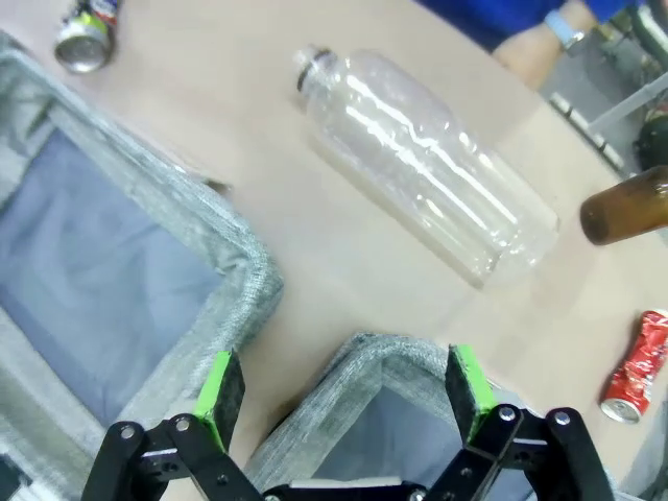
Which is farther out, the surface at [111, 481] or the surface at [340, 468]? The surface at [340, 468]
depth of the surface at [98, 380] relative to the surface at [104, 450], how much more Roughly 17.0 centimetres
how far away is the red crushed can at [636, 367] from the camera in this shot Roughly 29.2 centimetres
